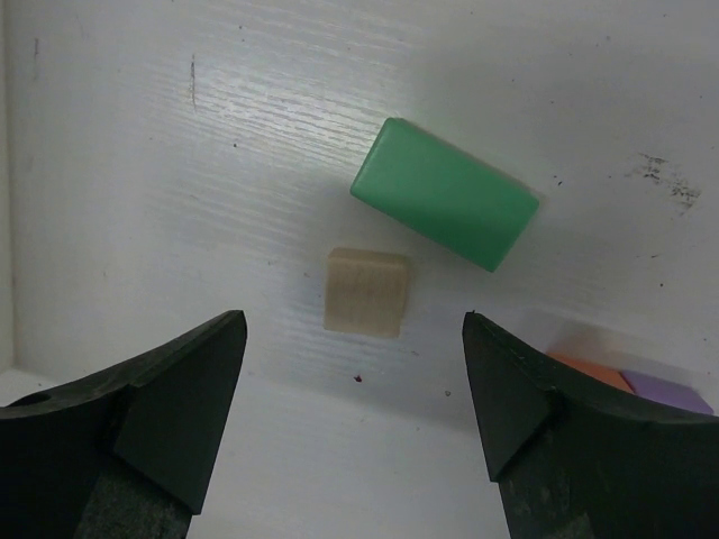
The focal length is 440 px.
(1) Is the list [the purple cube seen at (677,395), the green block seen at (457,201)] already sorted by image x from smallest to largest, with x growing rightward?
A. yes
B. no
Solution: B.
(2) If a detector's box slid from the green block seen at (457,201) onto the purple cube seen at (677,395) by mistake, did it slide right or left?
A. right
B. left
Solution: A.
